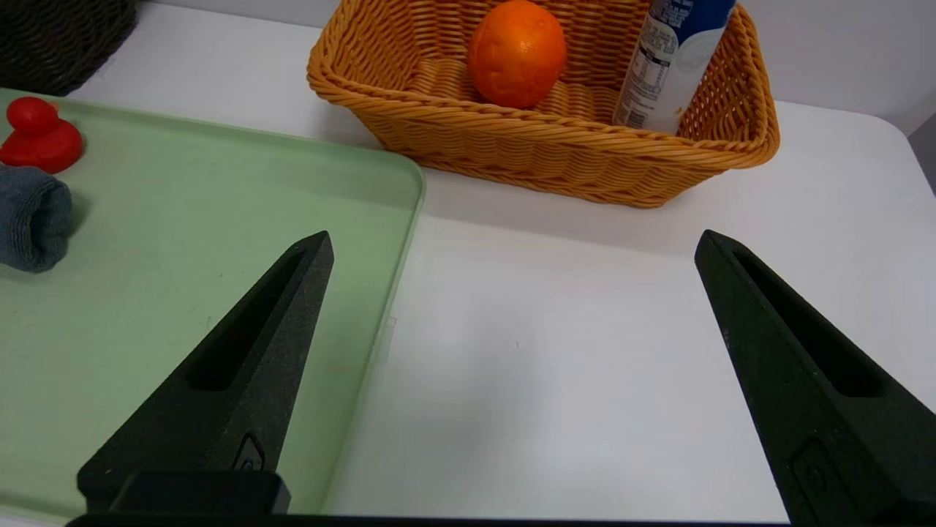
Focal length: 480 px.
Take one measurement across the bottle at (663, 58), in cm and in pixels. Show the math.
True size ≈ 4.7 cm
Opposite edges: (635, 48), (704, 73)
Size in pixels = √((704 − 635)² + (73 − 48)²) = 73 px
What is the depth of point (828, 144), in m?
0.412
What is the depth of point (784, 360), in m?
0.081
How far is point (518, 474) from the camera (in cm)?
25.1
